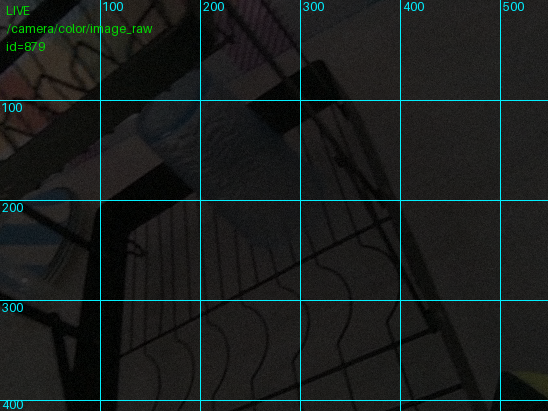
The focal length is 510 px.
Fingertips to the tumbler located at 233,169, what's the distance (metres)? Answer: 0.274 meters
